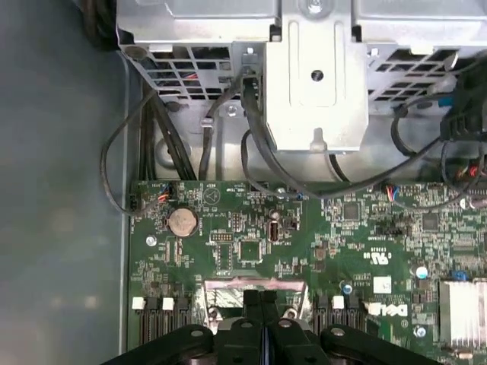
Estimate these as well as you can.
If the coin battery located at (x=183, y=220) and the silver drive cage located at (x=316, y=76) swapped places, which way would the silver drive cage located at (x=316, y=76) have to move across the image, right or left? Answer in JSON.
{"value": "left"}
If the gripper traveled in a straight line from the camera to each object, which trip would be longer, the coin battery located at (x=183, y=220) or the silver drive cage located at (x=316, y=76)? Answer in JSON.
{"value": "the coin battery"}
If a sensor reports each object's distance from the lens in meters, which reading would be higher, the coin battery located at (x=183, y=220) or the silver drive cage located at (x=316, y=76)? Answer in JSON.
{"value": "the coin battery"}
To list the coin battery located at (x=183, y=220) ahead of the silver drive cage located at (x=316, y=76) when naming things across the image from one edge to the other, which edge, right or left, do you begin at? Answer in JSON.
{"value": "left"}
